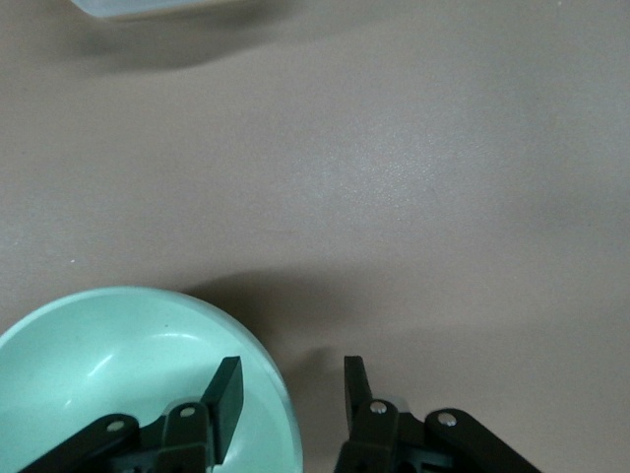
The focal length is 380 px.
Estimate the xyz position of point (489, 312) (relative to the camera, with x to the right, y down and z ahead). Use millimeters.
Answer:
(84, 36, 185)

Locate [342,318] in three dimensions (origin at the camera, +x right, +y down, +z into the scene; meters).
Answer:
(0.012, 0.039, 0.186)

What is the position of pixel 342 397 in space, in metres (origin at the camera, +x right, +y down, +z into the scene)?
(0.012, 0.078, 0.187)

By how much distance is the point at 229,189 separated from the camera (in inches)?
7.35

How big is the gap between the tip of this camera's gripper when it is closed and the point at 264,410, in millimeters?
20

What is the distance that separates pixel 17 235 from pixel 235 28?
149mm

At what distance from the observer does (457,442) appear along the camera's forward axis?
97 mm

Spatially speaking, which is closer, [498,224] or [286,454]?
[286,454]

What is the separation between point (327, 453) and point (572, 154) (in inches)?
7.44

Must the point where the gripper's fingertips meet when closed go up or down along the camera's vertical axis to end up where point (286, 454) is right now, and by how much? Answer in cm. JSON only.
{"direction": "down", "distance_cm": 3.1}

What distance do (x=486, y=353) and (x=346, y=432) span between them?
0.079 metres

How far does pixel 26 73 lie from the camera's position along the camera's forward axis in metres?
0.186

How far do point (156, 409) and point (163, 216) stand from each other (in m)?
0.090

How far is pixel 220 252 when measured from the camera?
187mm

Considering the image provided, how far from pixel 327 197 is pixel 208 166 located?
0.198 feet

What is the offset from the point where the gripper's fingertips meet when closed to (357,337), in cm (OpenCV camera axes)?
(3.0, -1.1, 2.2)

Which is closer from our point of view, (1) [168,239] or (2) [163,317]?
(2) [163,317]

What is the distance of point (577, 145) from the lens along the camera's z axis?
184 millimetres

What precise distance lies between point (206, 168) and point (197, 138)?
16 mm

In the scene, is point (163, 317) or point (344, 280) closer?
point (163, 317)

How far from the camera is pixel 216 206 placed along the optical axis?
0.612ft

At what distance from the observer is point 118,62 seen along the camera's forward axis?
0.609ft

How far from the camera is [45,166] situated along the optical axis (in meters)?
0.187

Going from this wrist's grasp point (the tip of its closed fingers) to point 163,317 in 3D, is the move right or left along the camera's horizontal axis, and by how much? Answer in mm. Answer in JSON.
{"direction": "left", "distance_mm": 56}

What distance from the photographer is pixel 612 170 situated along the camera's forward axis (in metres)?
0.183
